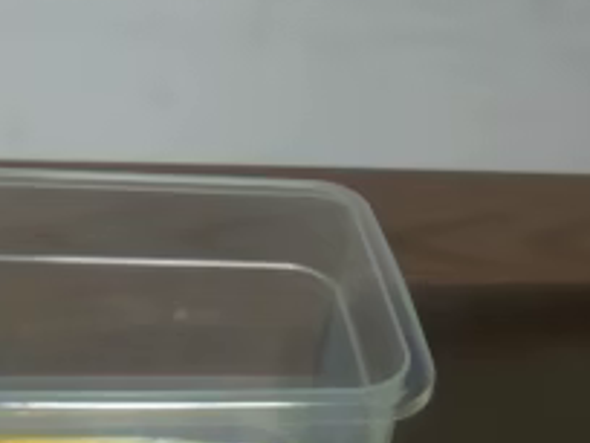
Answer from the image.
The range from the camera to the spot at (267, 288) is 35.6 cm.
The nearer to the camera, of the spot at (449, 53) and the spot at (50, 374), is the spot at (50, 374).
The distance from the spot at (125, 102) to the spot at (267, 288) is 26.2 cm.
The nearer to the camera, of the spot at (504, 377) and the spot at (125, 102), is the spot at (504, 377).
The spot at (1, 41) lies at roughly 55.9 cm from the camera.
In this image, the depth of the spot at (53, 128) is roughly 58.4 cm.
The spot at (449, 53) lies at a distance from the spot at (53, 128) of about 24.7 cm.
